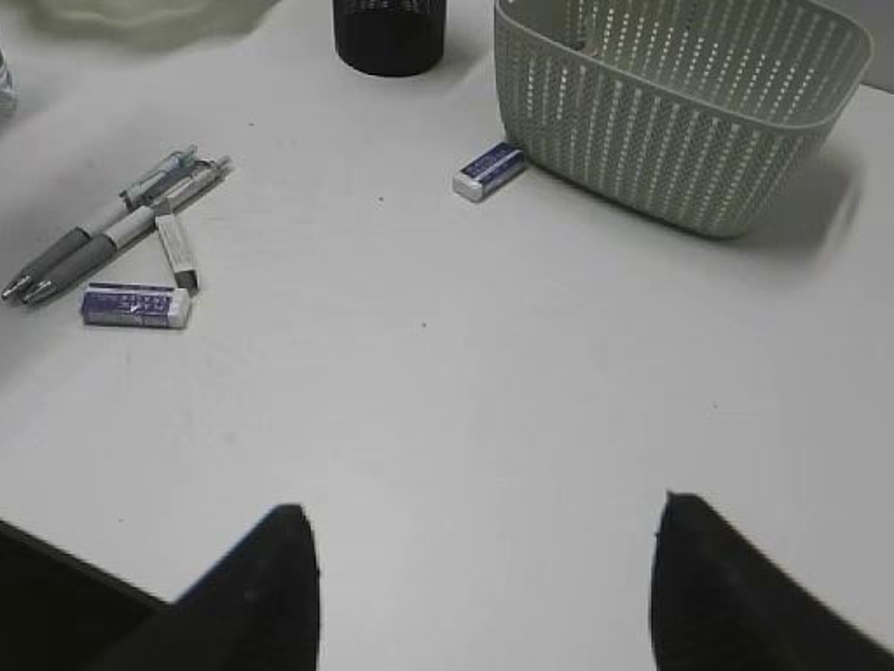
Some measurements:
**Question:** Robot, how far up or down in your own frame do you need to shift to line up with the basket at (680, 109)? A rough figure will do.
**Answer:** up: 19 millimetres

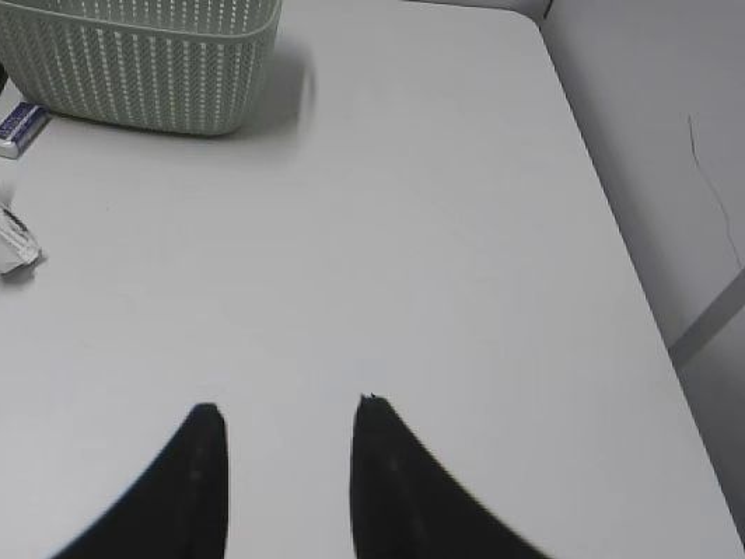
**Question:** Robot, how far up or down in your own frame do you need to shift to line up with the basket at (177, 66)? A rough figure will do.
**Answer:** up: 30 millimetres

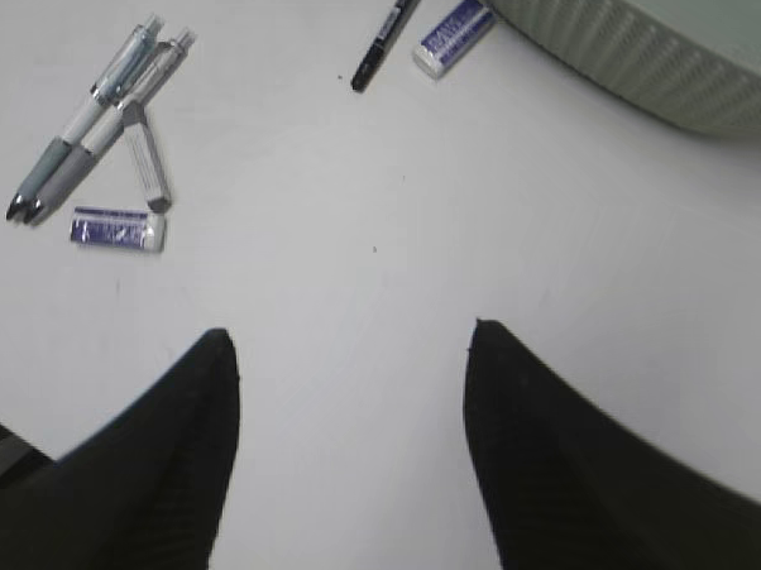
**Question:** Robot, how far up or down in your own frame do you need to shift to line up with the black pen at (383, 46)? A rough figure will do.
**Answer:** up: 28 millimetres

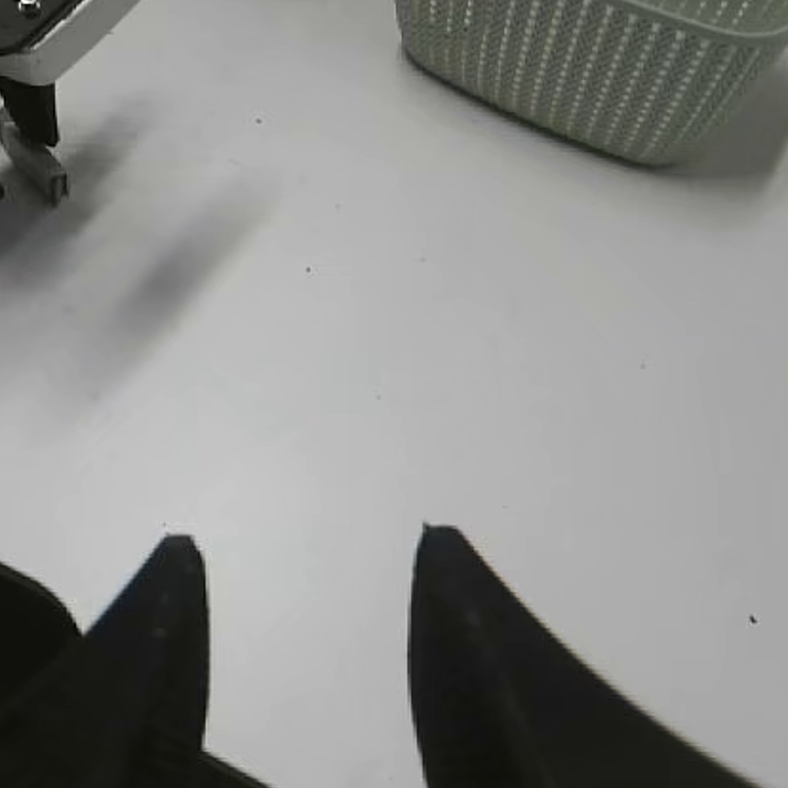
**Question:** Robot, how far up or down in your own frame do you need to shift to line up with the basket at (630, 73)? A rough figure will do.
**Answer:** up: 35 millimetres

